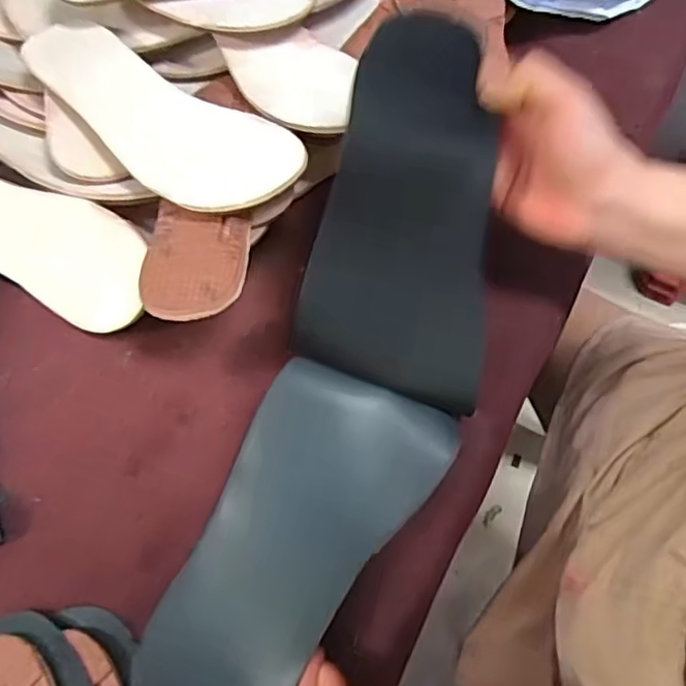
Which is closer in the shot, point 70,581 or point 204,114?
point 70,581

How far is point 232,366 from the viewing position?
1.383 ft

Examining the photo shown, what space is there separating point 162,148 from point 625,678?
0.403 m

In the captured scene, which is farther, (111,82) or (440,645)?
(440,645)

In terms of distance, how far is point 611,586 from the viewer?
0.385 meters

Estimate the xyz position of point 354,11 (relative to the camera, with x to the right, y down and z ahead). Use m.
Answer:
(0.010, -0.273, 0.531)

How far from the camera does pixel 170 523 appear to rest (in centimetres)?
38.8

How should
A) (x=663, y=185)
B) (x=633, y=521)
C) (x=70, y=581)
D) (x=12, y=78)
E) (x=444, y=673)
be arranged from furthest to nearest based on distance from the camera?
(x=444, y=673) > (x=12, y=78) > (x=633, y=521) > (x=70, y=581) > (x=663, y=185)

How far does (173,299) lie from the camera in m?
0.358

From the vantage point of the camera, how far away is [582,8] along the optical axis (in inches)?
19.47

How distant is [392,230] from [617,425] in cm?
24.1

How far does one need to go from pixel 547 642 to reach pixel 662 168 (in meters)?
0.323

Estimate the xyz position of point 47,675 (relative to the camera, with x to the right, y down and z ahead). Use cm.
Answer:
(-15.4, 17.3, 33.4)

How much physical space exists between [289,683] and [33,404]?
0.780 feet

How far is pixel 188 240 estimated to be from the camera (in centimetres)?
38.3

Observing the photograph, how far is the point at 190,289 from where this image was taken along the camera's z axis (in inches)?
14.13

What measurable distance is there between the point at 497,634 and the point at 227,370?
0.898ft

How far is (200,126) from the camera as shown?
41.7 centimetres

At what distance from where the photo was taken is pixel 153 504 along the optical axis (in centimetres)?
39.3

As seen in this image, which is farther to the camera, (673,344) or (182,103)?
(673,344)

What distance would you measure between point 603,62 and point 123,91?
35.9cm

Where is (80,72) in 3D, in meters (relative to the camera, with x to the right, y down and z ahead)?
(-0.176, -0.181, 0.431)

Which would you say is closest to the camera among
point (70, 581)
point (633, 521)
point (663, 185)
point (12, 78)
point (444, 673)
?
point (663, 185)
